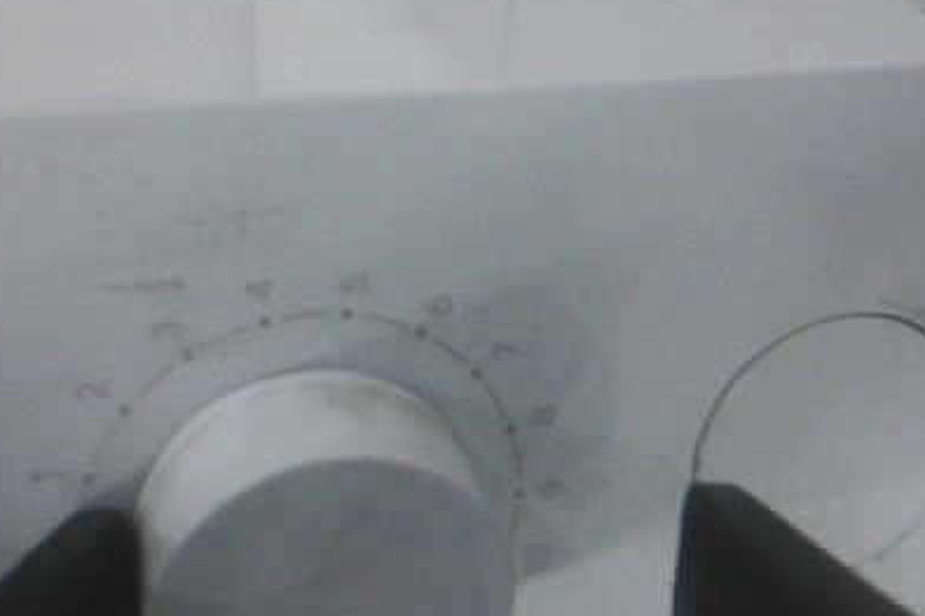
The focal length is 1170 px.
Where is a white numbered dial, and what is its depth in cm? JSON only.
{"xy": [319, 558], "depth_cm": 10.9}
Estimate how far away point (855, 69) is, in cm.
12.4
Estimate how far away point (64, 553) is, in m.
0.100
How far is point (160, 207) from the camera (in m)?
0.111
